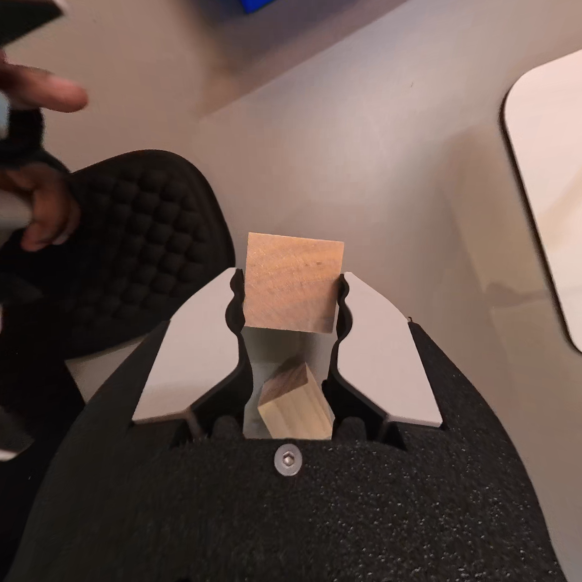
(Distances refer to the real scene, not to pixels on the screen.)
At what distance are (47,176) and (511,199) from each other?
0.309 m

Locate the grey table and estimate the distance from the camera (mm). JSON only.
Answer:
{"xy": [378, 157], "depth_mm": 186}

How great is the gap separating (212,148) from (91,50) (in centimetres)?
11.4

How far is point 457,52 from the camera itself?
179 millimetres

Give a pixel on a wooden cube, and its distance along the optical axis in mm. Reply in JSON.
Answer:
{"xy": [291, 283], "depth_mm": 130}

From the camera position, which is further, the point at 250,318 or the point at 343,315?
the point at 250,318

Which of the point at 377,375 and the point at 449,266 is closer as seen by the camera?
the point at 377,375

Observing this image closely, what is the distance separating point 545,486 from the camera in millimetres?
201

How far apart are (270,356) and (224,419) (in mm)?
140

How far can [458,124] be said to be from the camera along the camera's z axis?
0.183 m

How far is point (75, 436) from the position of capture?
0.185ft

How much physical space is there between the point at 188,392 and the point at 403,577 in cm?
5.6

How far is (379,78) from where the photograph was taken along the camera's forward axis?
18.2 centimetres

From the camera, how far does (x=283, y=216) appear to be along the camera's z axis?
190 mm

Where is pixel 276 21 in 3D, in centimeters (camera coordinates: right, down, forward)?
(-1.1, -19.9, 18.0)

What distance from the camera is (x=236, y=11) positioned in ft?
0.589

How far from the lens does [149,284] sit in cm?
17.8

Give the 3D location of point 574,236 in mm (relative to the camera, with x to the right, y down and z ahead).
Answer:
(213, -41, 184)

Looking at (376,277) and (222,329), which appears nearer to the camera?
(222,329)
